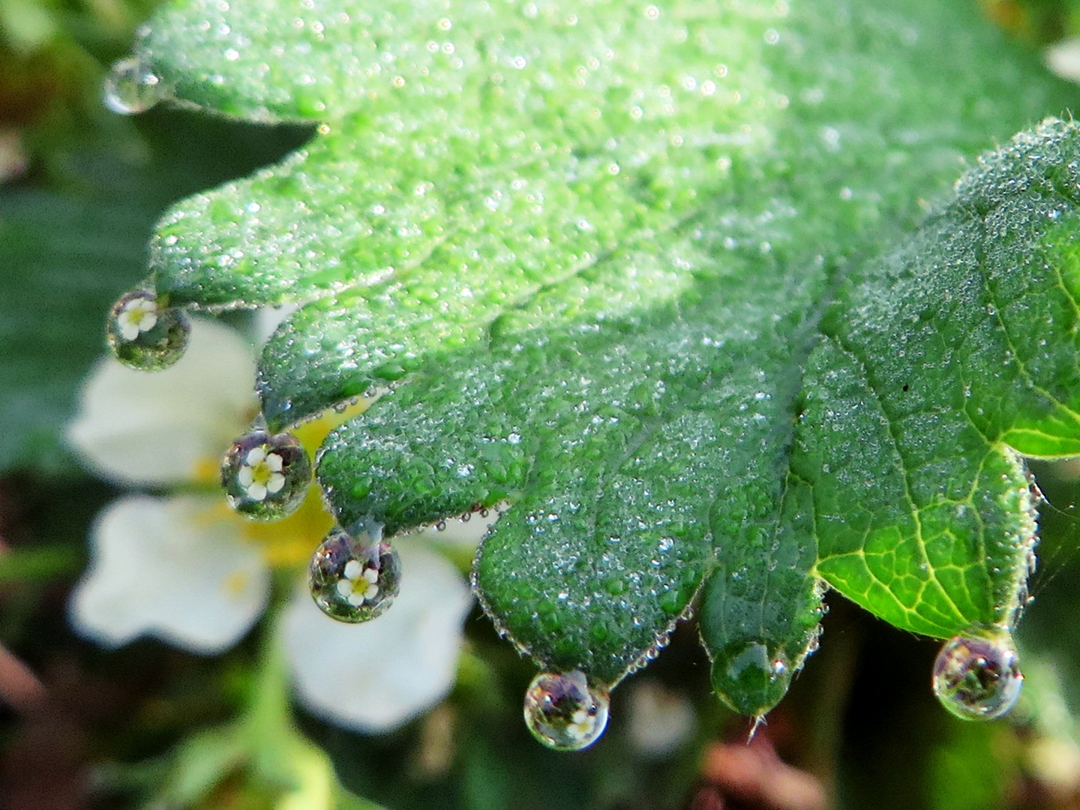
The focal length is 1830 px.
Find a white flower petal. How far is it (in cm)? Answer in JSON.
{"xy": [169, 574], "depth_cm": 6.2}
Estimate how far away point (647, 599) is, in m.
0.045
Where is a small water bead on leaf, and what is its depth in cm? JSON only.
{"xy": [354, 574], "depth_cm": 4.5}
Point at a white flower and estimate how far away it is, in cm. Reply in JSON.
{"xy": [236, 557], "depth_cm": 6.3}
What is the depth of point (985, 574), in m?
0.044
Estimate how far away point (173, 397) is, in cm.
6.2
